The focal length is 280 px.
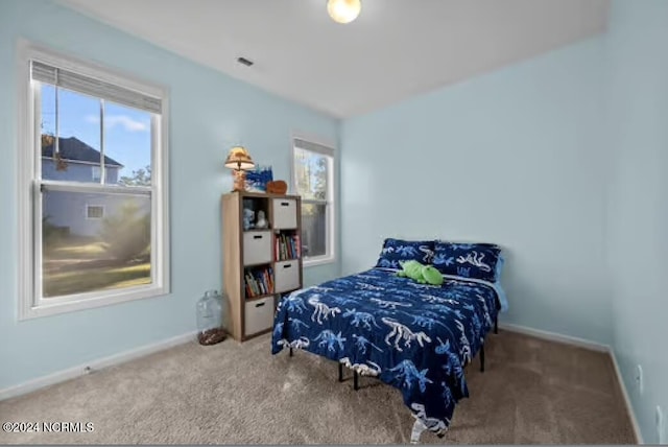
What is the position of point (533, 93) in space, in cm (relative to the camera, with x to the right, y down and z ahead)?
(188, -122, 268)

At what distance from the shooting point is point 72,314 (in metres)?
2.04

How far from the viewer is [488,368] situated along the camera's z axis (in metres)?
2.14

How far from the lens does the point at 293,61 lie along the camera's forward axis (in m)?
2.69

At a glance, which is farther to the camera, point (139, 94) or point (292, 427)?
point (139, 94)

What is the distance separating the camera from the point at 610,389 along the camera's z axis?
6.05 feet

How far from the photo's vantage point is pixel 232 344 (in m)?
2.60

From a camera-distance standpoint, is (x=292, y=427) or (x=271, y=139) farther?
(x=271, y=139)

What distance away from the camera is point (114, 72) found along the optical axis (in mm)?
2207

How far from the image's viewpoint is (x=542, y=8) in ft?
6.68

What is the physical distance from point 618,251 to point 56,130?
400 cm

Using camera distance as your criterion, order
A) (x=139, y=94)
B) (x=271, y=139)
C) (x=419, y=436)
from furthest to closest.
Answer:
(x=271, y=139), (x=139, y=94), (x=419, y=436)

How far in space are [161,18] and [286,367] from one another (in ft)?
9.10

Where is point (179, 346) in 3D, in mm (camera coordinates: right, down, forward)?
(-1388, 1099, 2551)

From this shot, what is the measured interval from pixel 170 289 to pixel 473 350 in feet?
8.10

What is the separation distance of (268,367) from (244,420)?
595 mm

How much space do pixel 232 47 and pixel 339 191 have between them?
229 cm

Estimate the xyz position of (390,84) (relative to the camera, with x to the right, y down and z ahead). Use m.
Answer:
(0.63, -1.54, 3.15)

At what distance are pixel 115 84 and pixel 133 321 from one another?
1894 millimetres

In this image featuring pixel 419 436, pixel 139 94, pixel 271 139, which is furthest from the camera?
pixel 271 139

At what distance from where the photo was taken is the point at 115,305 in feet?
7.36

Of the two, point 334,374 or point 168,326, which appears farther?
point 168,326

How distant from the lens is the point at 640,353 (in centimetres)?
142
